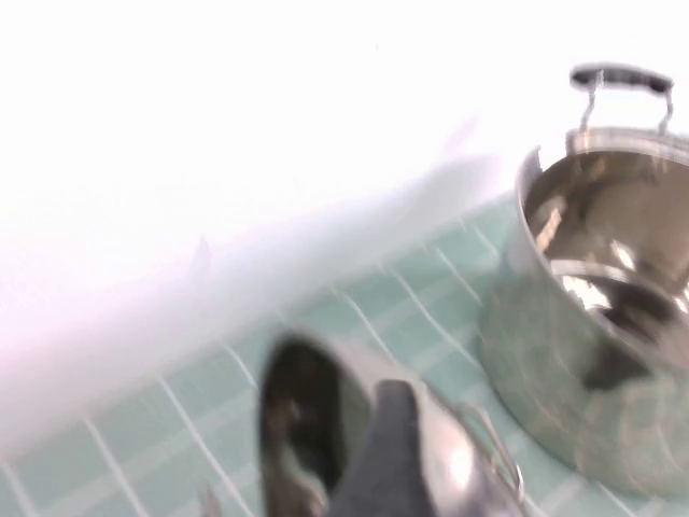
- How far into the scene is the point at (620, 400), counting from the camera?
- 406 millimeters
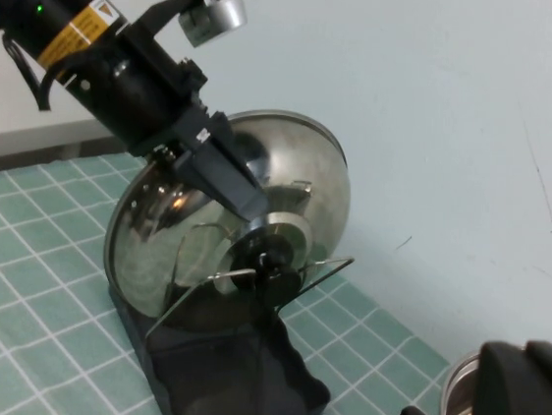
- How far into the scene is the knob at (272, 274), counting from the camera?
- 433 millimeters
